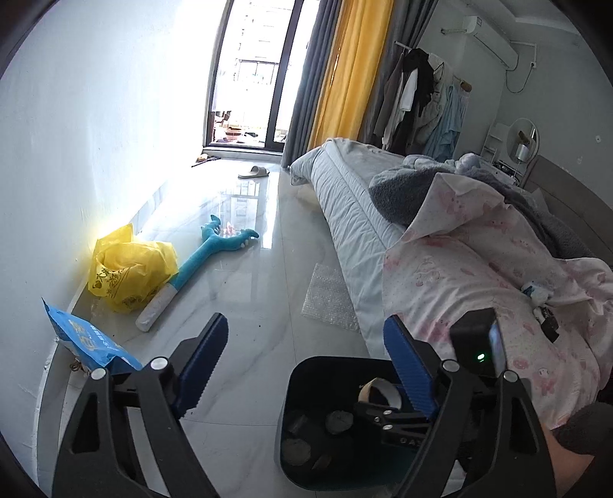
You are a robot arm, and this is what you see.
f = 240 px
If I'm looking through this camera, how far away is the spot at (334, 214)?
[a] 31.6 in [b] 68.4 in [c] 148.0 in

a

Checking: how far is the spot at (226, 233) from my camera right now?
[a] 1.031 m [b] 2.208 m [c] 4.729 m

a

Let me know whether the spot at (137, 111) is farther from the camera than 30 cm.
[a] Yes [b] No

a

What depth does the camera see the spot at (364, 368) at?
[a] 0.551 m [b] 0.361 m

b

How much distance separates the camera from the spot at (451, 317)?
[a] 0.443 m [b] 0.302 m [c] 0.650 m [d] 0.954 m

b

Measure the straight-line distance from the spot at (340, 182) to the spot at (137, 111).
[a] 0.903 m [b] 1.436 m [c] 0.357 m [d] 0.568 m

a

